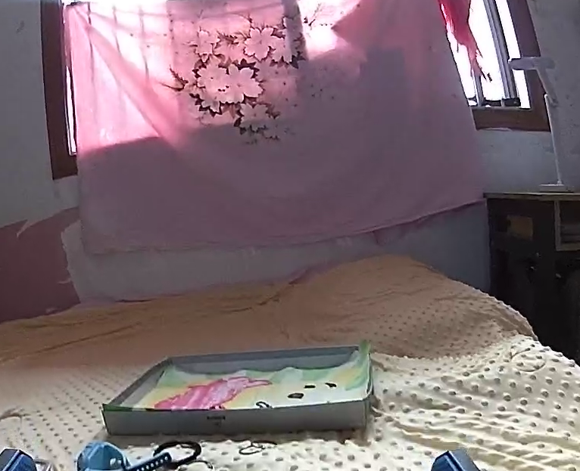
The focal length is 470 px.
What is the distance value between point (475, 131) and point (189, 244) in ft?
3.346

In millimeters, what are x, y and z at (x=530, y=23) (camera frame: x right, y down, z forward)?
(910, -831, 1453)

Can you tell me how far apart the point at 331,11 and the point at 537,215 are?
922 mm

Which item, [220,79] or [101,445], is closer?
[101,445]

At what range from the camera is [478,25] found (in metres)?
1.536

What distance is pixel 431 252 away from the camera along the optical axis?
1486 mm

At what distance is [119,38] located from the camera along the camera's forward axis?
1492 millimetres

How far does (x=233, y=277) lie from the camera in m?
1.506

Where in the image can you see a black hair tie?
(181, 452)

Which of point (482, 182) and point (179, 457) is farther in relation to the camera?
point (482, 182)

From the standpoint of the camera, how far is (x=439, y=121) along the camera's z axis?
4.737ft

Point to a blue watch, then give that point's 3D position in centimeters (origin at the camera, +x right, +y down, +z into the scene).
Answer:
(105, 463), at (-21.3, 26.2, 46.3)

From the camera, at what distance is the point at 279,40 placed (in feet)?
4.841

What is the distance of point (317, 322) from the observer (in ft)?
3.589

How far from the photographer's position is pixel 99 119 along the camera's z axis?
1.489 metres

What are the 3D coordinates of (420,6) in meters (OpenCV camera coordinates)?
(0.472, -0.819, 1.457)

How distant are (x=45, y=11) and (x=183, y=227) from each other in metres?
1.026

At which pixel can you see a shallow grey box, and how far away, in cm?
(238, 420), 51.5 cm

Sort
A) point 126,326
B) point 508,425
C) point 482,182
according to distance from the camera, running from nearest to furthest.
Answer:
point 508,425 → point 126,326 → point 482,182

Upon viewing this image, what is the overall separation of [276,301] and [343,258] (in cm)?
27.6
